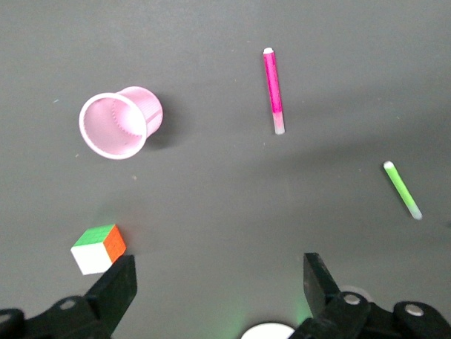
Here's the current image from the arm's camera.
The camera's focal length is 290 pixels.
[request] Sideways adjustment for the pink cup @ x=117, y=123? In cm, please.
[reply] Probably 18.7 centimeters to the left.
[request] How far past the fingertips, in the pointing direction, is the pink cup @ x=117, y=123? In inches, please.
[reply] About 12.2 inches, forward only.
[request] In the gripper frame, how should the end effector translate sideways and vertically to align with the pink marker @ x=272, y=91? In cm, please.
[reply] You'd move 6.2 centimeters to the right and 14.9 centimeters up.
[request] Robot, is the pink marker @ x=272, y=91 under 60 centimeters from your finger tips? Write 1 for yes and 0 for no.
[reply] 1
